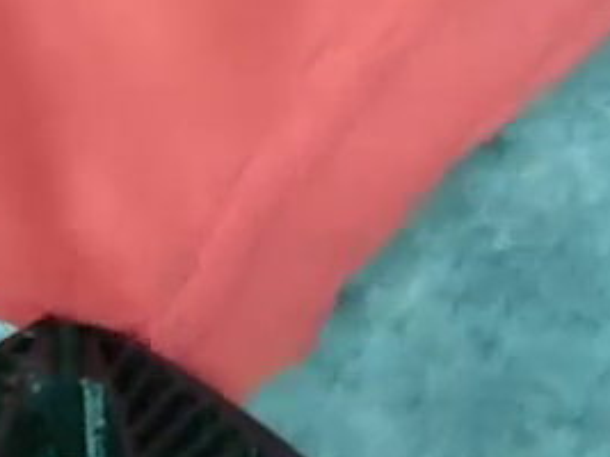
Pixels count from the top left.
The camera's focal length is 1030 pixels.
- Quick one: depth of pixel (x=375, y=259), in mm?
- It's roughly 145 mm from the lens.
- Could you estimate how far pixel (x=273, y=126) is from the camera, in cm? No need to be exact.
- Roughly 14 cm from the viewpoint.
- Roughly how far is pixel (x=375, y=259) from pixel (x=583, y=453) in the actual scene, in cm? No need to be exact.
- The distance is about 5 cm.
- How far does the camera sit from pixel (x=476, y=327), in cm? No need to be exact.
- 15 cm, roughly.
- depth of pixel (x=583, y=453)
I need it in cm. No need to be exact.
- It's 17 cm away.
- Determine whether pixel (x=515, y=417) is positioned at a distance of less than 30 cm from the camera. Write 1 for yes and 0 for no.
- 1
